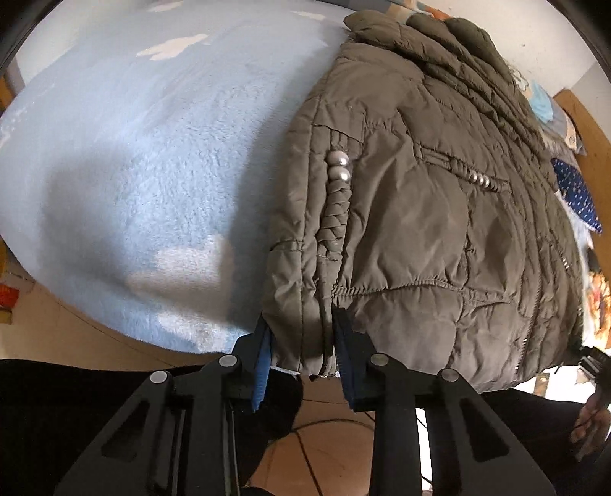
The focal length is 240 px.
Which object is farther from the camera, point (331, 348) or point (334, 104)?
point (334, 104)

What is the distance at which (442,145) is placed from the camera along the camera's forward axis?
0.455 feet

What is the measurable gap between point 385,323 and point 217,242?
95mm

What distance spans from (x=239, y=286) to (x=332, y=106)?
119 millimetres

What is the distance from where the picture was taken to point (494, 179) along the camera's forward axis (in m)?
0.15

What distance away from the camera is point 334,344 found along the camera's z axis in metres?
0.10

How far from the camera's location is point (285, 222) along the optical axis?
0.11 m

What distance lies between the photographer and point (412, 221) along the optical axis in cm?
11.9

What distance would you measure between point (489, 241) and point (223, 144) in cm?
19.7

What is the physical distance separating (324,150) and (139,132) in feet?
0.46

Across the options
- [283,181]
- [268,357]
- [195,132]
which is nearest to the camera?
[268,357]

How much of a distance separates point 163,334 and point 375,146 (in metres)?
0.16

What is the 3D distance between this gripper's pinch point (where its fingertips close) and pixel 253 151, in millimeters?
109

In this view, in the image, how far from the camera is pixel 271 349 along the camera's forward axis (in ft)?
0.32

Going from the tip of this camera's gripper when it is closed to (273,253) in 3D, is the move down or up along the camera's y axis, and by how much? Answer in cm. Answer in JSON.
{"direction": "up", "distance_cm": 3.6}

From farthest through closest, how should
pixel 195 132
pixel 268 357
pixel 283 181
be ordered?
pixel 195 132 > pixel 283 181 > pixel 268 357

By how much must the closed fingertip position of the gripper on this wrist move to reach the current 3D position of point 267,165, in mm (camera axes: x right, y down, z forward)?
(-23, -92, 10)

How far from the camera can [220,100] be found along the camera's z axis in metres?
0.15

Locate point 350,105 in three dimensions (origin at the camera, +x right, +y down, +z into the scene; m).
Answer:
(0.030, -0.096, 0.127)

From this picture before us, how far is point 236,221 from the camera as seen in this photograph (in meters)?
0.13

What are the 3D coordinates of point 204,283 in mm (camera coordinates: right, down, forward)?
(-51, 14, 114)

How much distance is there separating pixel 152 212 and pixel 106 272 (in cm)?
4.5

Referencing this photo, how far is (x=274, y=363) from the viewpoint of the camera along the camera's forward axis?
9.8cm

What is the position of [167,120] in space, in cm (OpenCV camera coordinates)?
(-10.3, -10.2, 13.4)

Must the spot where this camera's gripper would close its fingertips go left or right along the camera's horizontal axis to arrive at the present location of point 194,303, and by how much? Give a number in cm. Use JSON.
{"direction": "left", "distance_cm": 5.6}

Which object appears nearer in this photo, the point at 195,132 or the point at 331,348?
the point at 331,348
